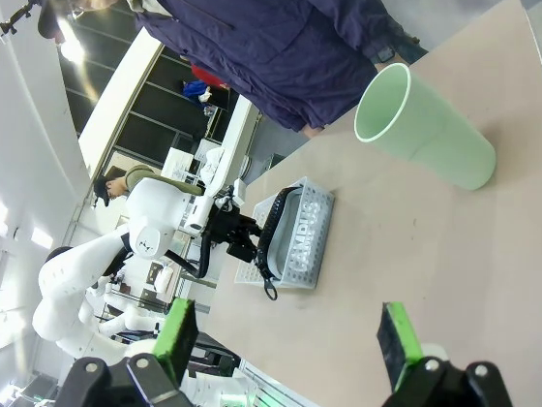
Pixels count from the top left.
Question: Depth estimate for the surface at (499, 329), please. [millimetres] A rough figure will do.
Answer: 274

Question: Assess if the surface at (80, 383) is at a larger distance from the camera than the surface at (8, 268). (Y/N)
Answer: N

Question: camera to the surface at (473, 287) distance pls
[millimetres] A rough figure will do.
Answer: 324

